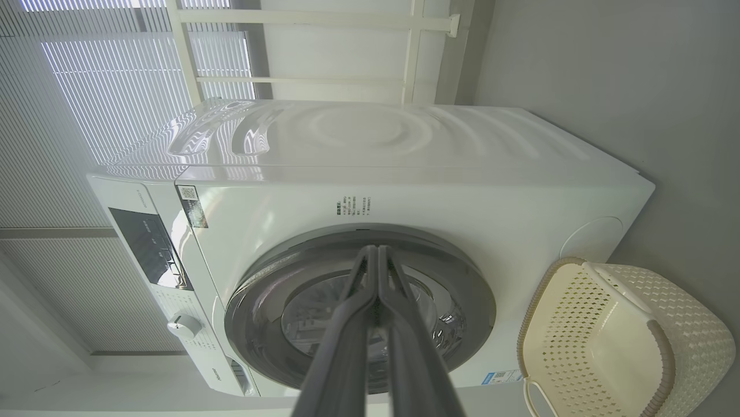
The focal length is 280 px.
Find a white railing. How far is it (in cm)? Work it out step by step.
Position in the image: (412, 22)
Opposite edges: (177, 53), (418, 53)
Apparent size = 418 - 177 = 241 px
True size ≈ 84.6 cm
Distance = focal length · true size / apparent size = 280 · 84.6 / 241 = 98.3 cm
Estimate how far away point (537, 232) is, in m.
0.423
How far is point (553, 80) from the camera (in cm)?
63.7
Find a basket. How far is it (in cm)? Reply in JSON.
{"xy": [625, 348], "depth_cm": 45.9}
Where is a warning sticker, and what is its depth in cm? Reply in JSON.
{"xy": [186, 190], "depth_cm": 35.2}
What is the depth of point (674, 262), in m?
0.383
